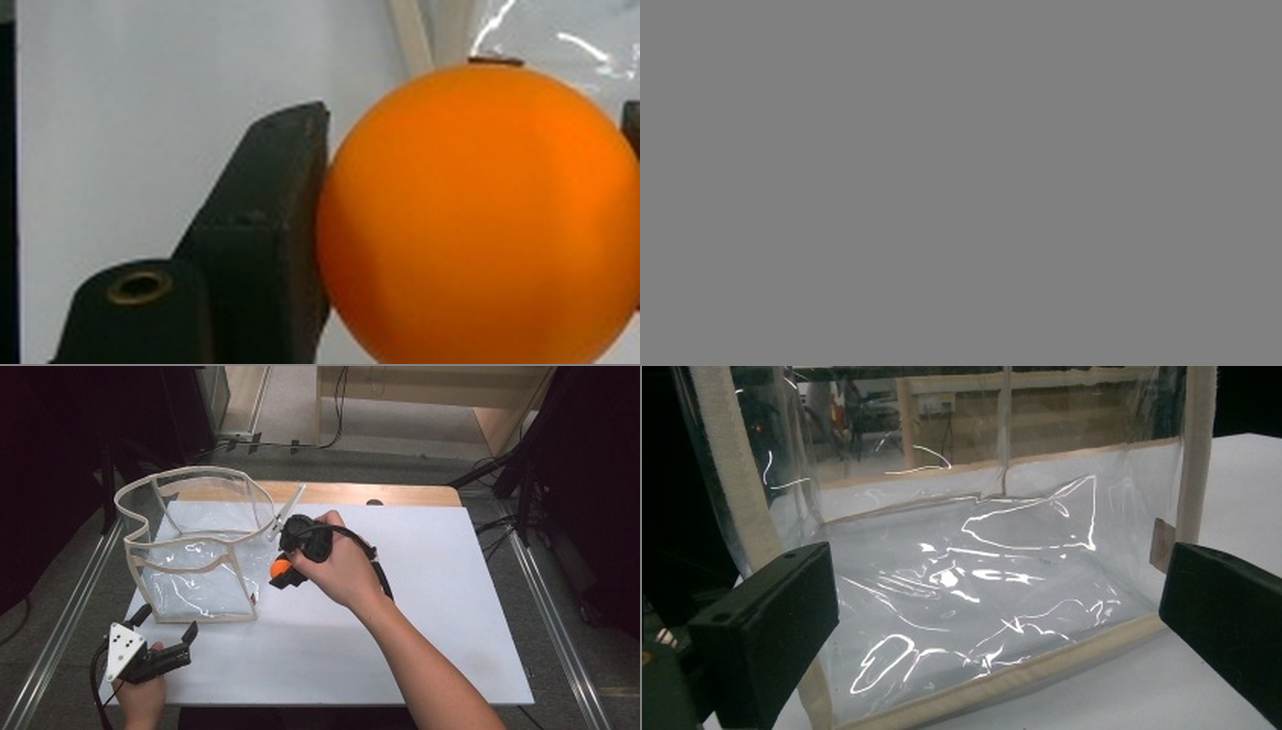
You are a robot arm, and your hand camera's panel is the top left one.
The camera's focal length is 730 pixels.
range to the orange ball at x=482, y=227: 0.084 m.
lens-to-point at x=216, y=1 distance: 0.307 m.
less depth (the point at x=281, y=49 vs the point at x=638, y=163): The point at x=638, y=163.
distance the orange ball at x=482, y=227 to the point at x=571, y=267: 0.011 m.
the point at x=419, y=254 z distance from camera: 0.086 m.
